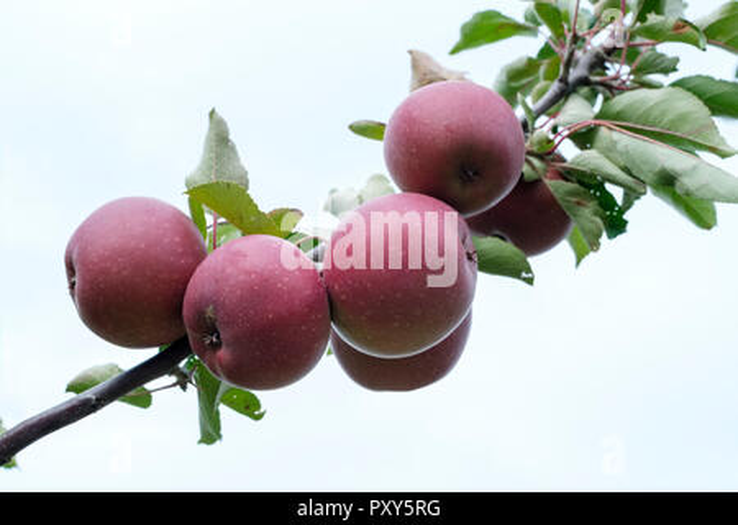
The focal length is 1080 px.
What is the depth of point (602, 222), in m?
0.605
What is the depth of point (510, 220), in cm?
63.8
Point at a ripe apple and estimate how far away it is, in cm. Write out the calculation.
Location: (400, 274)
Endpoints: (368, 353), (432, 197)
Span in pixels = √((432 − 368)² + (353 − 197)²) = 169 px
Physical span ≈ 7.9 cm
Depth = focal length × physical span / span in pixels = 1080 × 7.9 / 169 = 50.5 cm
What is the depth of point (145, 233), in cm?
52.2
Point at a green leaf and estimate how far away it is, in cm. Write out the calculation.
Location: (235, 207)
Endpoints: (195, 186), (279, 233)
Span in pixels = √((279 − 195)² + (233 − 186)²) = 96 px
Physical span ≈ 4.6 cm
Depth = focal length × physical span / span in pixels = 1080 × 4.6 / 96 = 51.8 cm
